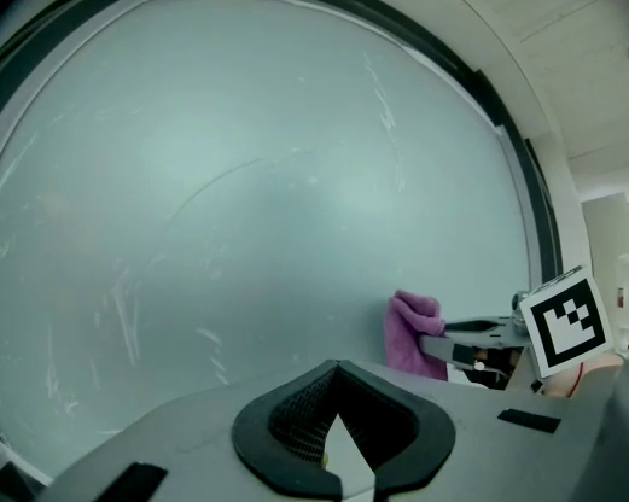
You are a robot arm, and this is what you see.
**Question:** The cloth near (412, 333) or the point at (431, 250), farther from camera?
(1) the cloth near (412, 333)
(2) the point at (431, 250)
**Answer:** (2) the point at (431, 250)

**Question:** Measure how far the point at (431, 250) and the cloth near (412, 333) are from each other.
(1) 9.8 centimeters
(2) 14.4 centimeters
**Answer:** (2) 14.4 centimeters

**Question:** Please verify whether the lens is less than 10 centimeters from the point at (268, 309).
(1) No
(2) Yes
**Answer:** (1) No

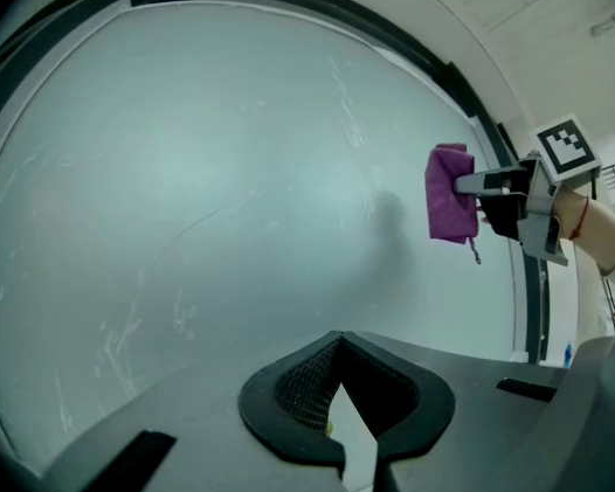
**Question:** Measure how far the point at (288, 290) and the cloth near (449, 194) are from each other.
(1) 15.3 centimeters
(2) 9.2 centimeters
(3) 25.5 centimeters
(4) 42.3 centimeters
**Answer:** (3) 25.5 centimeters

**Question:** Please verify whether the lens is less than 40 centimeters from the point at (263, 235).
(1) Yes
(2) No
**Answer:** (1) Yes

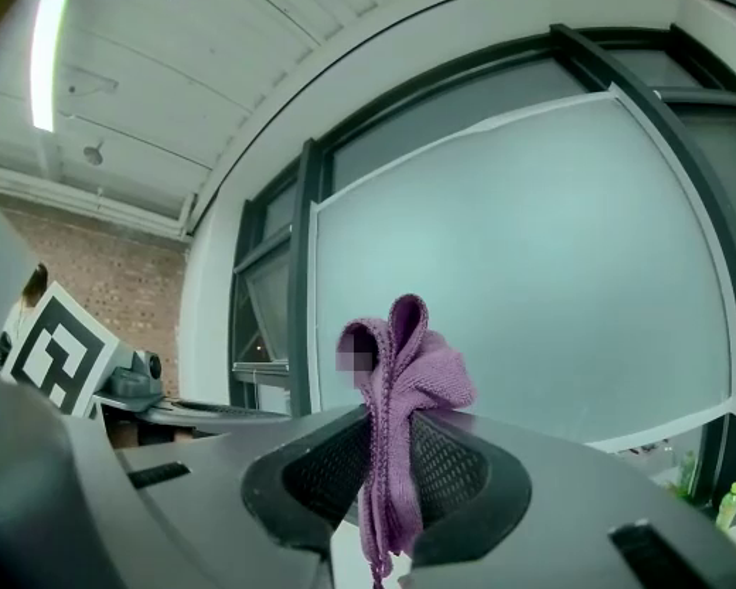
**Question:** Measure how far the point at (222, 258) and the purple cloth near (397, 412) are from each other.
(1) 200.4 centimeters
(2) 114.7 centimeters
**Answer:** (1) 200.4 centimeters

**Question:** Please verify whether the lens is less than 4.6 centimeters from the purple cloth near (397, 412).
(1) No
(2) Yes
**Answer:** (1) No

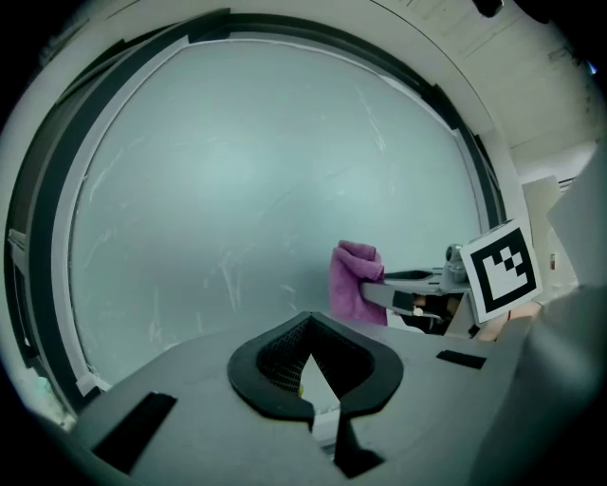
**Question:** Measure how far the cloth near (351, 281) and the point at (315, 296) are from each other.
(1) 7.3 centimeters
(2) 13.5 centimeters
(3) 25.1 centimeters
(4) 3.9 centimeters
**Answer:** (1) 7.3 centimeters

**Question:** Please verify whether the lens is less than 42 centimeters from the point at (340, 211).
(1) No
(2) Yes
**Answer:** (2) Yes

